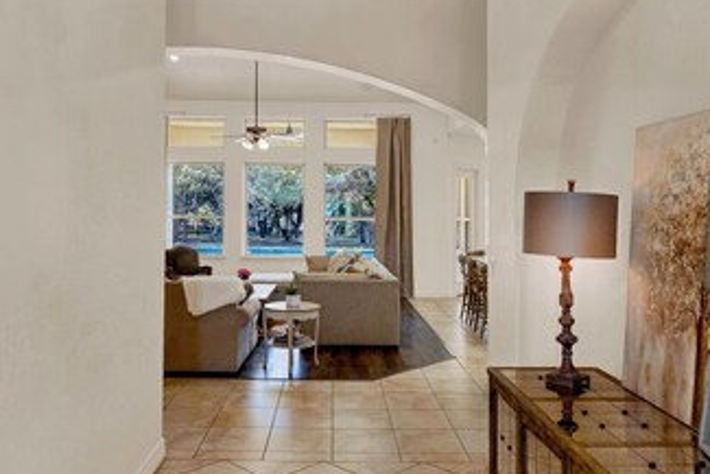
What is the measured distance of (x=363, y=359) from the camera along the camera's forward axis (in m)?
6.14

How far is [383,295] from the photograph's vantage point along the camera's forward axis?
646 centimetres

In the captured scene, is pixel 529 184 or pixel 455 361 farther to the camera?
pixel 455 361

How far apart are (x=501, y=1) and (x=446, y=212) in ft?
22.1

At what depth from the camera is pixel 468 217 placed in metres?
10.6

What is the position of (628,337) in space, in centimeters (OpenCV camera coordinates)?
(106, 38, 248)

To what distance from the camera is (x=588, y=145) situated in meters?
2.91

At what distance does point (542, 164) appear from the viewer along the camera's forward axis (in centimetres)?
325

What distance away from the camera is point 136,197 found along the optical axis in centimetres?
315

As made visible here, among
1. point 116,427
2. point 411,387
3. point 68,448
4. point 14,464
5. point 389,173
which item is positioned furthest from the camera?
point 389,173

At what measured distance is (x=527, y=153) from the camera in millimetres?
3248

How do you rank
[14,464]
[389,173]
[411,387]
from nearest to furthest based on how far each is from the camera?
1. [14,464]
2. [411,387]
3. [389,173]

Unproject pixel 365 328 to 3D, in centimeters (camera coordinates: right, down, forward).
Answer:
(10, 93, 653)

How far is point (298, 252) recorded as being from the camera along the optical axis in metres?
10.2

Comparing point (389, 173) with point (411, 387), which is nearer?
point (411, 387)

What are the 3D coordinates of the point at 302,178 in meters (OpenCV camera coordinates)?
(-0.88, -1.00, 10.15)

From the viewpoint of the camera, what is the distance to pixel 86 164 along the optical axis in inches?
99.8

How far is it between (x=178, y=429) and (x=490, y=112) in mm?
2905

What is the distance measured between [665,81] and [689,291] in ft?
2.54

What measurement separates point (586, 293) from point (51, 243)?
232 cm

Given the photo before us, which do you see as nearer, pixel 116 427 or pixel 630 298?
pixel 630 298

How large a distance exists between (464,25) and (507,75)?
87.9 inches

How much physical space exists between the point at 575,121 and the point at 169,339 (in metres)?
3.86
